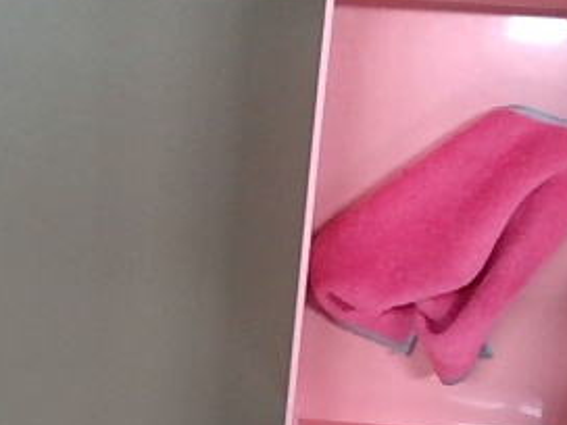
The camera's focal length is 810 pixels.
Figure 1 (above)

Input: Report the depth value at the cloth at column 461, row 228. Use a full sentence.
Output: The camera sees the cloth at column 461, row 228 at a depth of 52.6 cm.
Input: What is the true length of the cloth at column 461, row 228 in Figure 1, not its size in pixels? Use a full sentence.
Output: The real-world length of the cloth at column 461, row 228 in Figure 1 comes to approximately 18.1 cm.
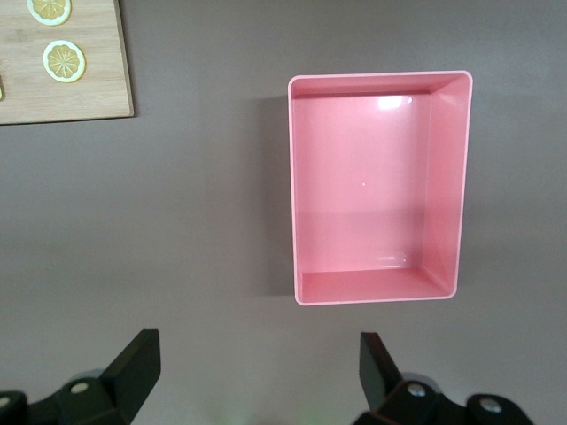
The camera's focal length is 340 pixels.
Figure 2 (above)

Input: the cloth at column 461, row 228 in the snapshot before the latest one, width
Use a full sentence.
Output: The width across the cloth at column 461, row 228 in the snapshot before the latest one works out to 11.3 cm.
